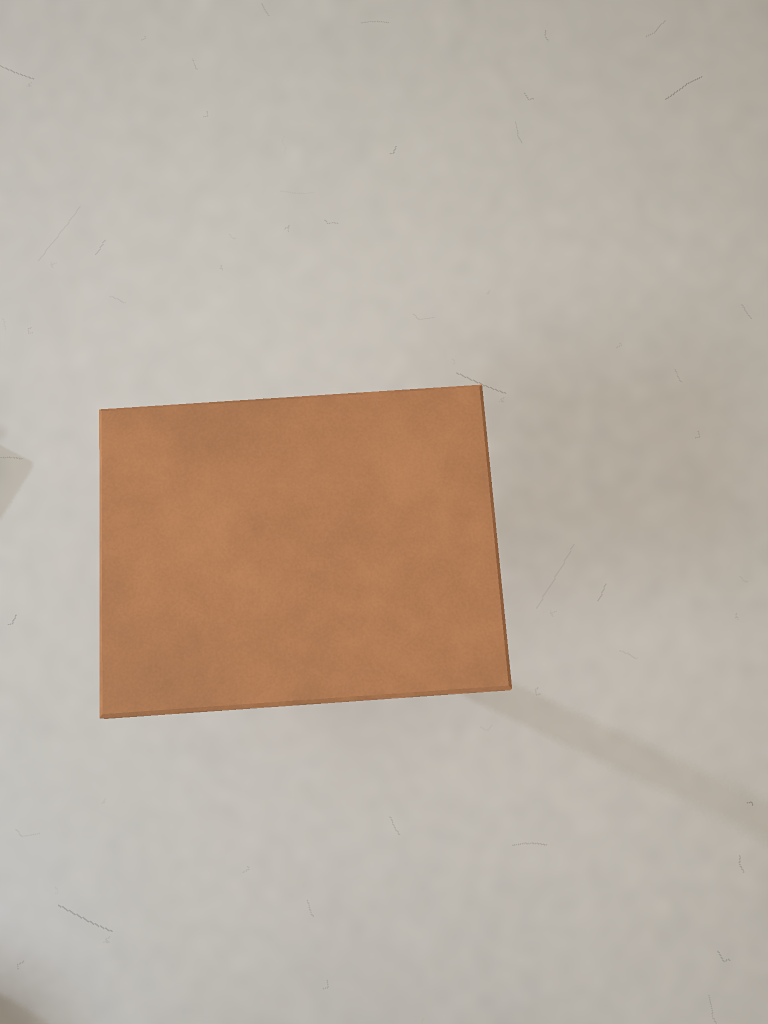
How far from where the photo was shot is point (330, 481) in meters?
0.285

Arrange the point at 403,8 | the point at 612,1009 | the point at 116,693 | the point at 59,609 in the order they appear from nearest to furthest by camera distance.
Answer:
the point at 116,693 < the point at 612,1009 < the point at 59,609 < the point at 403,8

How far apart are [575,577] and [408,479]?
166 mm

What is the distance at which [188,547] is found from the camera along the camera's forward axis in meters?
0.280

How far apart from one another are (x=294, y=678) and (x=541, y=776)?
17.5 cm

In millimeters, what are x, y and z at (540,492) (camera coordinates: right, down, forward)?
(69, -9, 437)

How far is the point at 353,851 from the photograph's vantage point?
40.1cm

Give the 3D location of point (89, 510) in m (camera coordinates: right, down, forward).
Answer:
(-0.130, -0.001, 0.434)

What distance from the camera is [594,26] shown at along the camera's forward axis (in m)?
0.494

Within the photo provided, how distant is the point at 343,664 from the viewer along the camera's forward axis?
0.273 m

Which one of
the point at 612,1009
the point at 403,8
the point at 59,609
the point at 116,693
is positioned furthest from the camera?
the point at 403,8

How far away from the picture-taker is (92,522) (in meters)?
0.433

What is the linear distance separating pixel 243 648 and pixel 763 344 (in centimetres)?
30.2

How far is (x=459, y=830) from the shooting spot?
403 millimetres

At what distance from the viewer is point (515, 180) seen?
18.63 inches

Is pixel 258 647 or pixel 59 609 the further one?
pixel 59 609

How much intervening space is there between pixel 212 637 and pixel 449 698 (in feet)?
0.544

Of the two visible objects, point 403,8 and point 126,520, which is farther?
point 403,8

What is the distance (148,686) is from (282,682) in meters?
0.037

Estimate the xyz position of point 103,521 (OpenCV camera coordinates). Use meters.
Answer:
(-0.080, 0.003, 0.282)

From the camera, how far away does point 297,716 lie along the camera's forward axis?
0.414 m

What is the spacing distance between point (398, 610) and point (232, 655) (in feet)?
0.157
